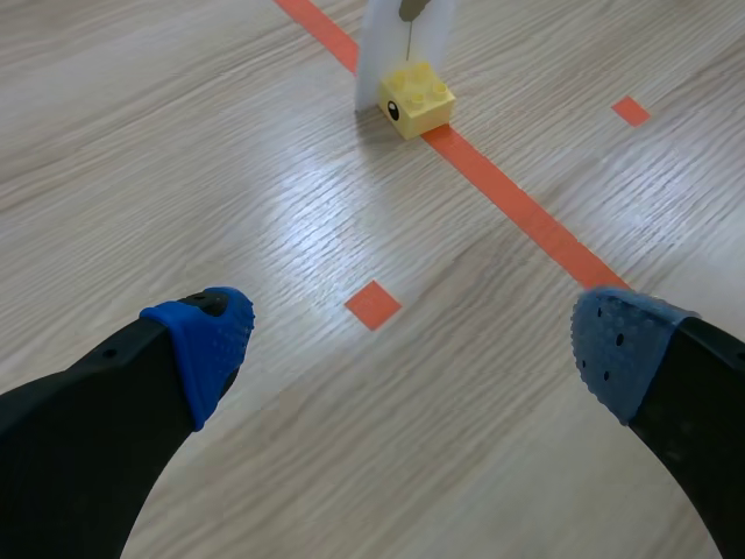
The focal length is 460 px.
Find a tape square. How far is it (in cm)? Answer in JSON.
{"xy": [373, 305], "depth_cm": 22.7}
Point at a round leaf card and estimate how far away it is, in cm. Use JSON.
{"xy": [390, 52], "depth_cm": 24.2}
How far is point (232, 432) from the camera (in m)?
0.200
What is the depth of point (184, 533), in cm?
18.4
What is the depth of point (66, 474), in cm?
6.6
